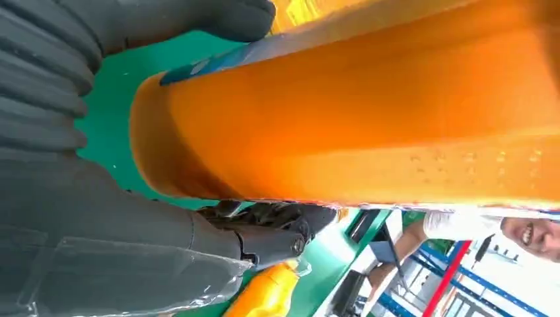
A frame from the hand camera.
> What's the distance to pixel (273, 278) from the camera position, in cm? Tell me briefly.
Relative to the camera, pixel (273, 278) sits at a depth of 44.5 cm.
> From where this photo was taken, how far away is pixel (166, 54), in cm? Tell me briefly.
The range from the camera to pixel (166, 54) is 26.1 cm.
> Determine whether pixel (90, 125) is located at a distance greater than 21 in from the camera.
no
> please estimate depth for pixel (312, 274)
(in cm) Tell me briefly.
The distance from the camera to pixel (312, 274) is 64.4 cm.
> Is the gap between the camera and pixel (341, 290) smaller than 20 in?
no
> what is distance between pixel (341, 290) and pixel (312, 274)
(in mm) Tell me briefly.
The distance of pixel (341, 290) from pixel (312, 274) is about 219 mm.
